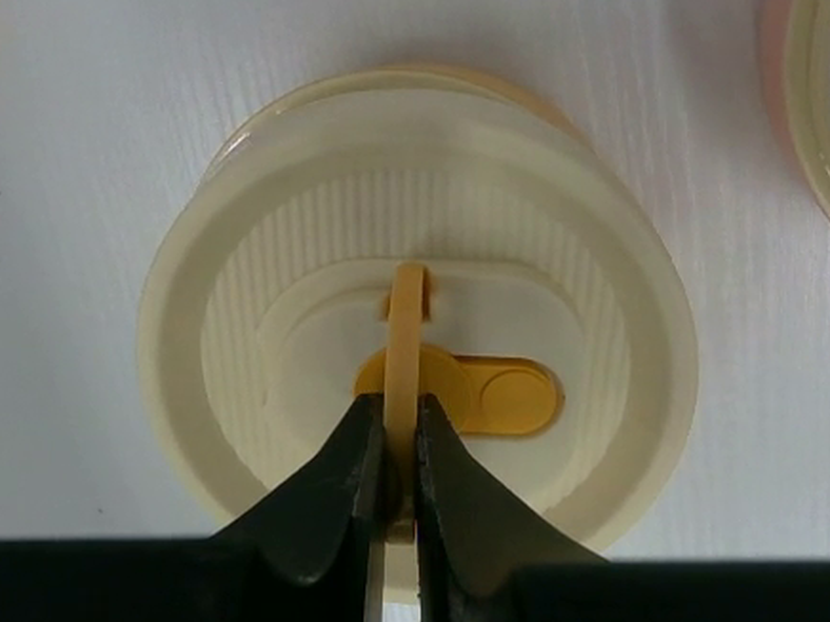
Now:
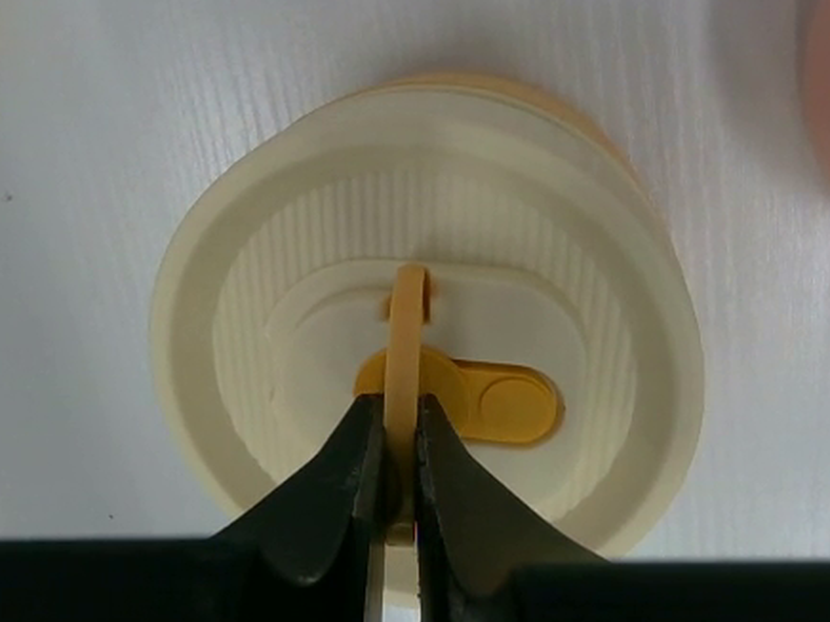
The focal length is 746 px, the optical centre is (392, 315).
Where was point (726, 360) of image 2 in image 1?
[698, 348]
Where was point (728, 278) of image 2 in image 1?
[697, 265]
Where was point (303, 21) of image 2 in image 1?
[275, 16]
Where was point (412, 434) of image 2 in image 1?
on the gripper
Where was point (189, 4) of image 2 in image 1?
[165, 2]
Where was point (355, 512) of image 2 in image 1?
on the gripper
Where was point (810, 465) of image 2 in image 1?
[787, 454]
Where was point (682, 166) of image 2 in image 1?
[647, 152]
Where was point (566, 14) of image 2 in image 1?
[528, 3]
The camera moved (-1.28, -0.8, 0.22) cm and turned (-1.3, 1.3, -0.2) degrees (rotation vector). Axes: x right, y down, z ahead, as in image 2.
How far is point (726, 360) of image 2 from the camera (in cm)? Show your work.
Match in image 1: (698, 348)
Lens distortion: small
With the camera's turn undone = (698, 348) rotated by (1.3, -1.3, 0.2) degrees = (678, 332)
Disparity in x = 678 - 726 = -48 px
Pixels from centre = 678 - 392 = 286 px
Depth = (focal length × move right - pixels from centre × move ahead) / disparity = (746 × (-1.28) - 286 × 0.22) / (-48) = (-954.88 - 62.92) / (-48) = -1017.8 / (-48) = 21.2 cm
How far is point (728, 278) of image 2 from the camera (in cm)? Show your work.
Match in image 1: (697, 265)
Lens distortion: small
With the camera's turn undone = (697, 265) rotated by (1.3, -1.3, 0.2) degrees = (678, 250)
Disparity in x = 678 - 728 = -50 px
Pixels from centre = 678 - 392 = 286 px
Depth = (focal length × move right - pixels from centre × move ahead) / disparity = (746 × (-1.28) - 286 × 0.22) / (-50) = (-954.88 - 62.92) / (-50) = -1017.8 / (-50) = 20.4 cm
